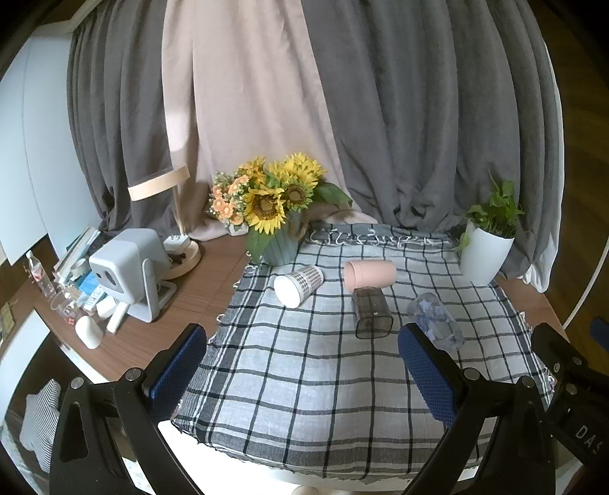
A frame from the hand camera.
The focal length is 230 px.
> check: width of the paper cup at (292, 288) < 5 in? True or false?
true
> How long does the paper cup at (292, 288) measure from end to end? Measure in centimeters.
about 10.7 cm
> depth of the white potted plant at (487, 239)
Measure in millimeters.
about 409 mm
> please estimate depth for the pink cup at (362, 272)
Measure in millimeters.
about 470 mm
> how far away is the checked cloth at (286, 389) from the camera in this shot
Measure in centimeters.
about 33.3 cm
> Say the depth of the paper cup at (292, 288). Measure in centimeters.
about 45.7 cm
